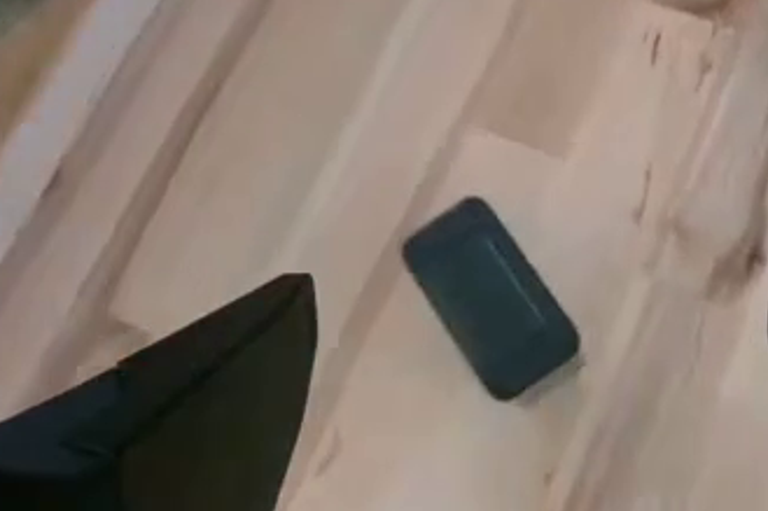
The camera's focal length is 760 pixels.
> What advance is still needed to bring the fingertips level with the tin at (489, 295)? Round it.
Around 0.11 metres
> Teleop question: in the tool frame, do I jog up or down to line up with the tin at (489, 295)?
Down
